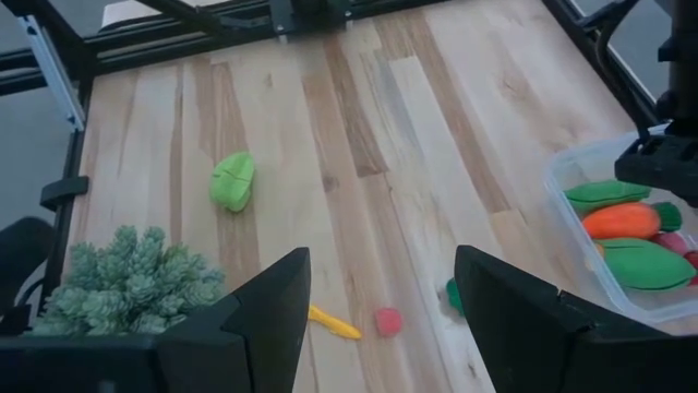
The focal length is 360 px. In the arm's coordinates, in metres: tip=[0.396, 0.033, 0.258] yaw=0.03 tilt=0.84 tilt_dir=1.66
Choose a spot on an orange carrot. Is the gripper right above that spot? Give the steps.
Orange carrot: pixel (621, 222)
Where the gripper would land: (378, 345)
Gap right in the image ≈ 0.245 m
Gap up in the image ≈ 0.110 m
Image right, in the arm's axes = (cos(yaw), sin(yaw)) = (cos(0.03), sin(0.03)) = (1.000, 0.030)
Image up, in the arm's axes = (-sin(yaw), cos(yaw)) = (-0.030, 1.000)
Move = gap right × image right + gap up × image up = 0.245 × (1.000, 0.030) + 0.110 × (-0.030, 1.000) = (0.242, 0.117) m
New position = tip + move = (0.396, 0.033) + (0.242, 0.117) = (0.638, 0.150) m
Length of the move = √(0.242² + 0.117²) = 0.269 m
Lined up (within 0.02 m)? 0.269 ≥ 0.02, so no
